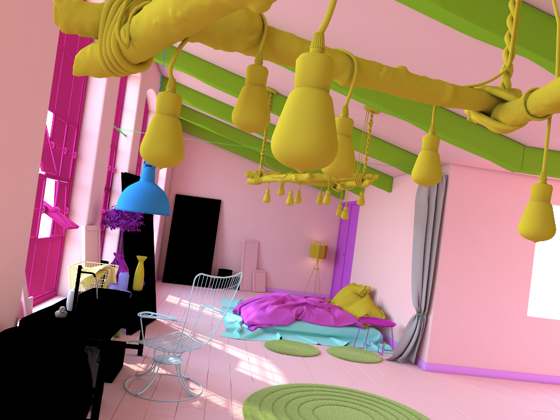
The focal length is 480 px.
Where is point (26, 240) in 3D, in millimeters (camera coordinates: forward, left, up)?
(3572, 1867, -186)

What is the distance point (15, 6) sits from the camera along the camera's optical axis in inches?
115

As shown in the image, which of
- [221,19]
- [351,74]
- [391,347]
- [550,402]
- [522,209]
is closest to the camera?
[221,19]

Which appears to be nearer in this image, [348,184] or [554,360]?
[348,184]

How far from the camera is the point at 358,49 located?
4.54 m

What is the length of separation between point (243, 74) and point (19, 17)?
155 inches

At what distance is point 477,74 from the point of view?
13.5ft

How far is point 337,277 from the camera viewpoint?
12.4 m

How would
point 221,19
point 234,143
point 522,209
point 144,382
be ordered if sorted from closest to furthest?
point 221,19 < point 144,382 < point 522,209 < point 234,143

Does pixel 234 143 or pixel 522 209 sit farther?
pixel 234 143

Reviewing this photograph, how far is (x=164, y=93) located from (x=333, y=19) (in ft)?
11.3

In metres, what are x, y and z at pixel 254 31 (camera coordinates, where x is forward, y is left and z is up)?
(1.26, 0.07, 0.48)

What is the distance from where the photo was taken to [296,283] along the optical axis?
12666 millimetres

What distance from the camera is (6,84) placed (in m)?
2.95

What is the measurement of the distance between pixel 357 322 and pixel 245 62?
4.63m

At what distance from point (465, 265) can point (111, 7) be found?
6537mm

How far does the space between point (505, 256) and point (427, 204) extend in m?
1.33

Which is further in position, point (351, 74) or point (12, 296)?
point (12, 296)

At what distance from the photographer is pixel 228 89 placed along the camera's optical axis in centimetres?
681

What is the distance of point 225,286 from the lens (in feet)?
39.6

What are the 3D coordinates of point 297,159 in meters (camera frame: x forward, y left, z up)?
(0.70, -0.02, 0.08)

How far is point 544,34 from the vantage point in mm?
3009

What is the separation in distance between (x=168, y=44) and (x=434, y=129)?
964 millimetres
